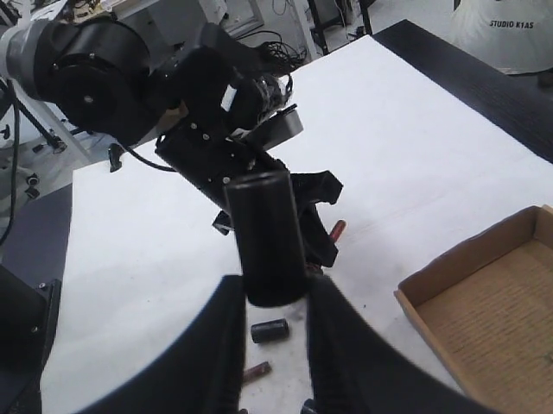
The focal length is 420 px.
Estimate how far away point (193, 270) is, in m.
0.51
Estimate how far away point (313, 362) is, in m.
0.11
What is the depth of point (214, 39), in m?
0.30
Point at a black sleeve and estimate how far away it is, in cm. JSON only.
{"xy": [263, 234], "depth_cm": 11.0}
